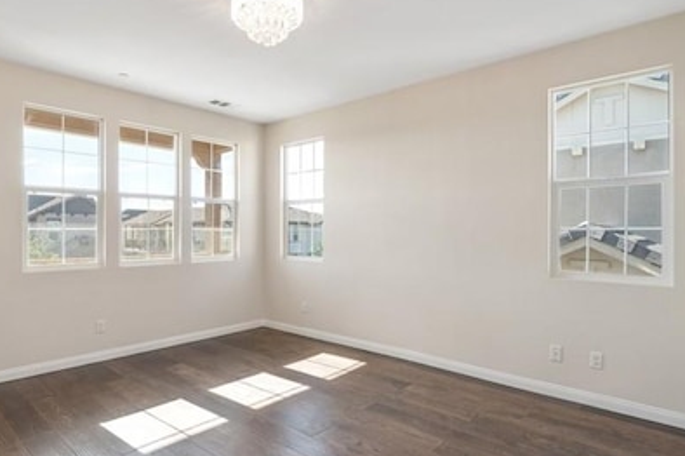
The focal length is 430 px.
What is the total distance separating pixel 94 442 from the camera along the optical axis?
2.32m

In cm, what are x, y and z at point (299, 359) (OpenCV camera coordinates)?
(-46, 129, 415)

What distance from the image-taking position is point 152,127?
170 inches

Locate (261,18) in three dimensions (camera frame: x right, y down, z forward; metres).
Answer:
(-0.46, -1.14, 2.27)

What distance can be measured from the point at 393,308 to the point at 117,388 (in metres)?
2.63

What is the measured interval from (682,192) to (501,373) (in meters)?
1.79

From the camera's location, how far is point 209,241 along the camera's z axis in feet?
16.2

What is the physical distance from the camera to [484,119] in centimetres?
387

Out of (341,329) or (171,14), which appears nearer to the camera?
(171,14)

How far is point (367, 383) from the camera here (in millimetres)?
3568

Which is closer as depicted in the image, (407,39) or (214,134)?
(407,39)

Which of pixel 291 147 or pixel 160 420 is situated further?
pixel 291 147

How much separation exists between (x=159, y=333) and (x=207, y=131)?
7.77 feet

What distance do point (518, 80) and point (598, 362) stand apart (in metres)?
2.23

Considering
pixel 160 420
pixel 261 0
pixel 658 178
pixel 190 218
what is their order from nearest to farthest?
pixel 261 0
pixel 160 420
pixel 658 178
pixel 190 218

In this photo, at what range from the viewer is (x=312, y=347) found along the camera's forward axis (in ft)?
15.1

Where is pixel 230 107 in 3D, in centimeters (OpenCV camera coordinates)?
(-133, -140, 476)

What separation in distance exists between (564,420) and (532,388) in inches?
19.7

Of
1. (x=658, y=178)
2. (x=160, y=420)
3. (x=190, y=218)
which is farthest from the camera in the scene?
(x=190, y=218)

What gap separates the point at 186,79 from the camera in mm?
3820

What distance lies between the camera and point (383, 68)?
3.84 meters

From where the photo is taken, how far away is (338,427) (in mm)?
2762

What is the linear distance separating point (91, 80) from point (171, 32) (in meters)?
1.44
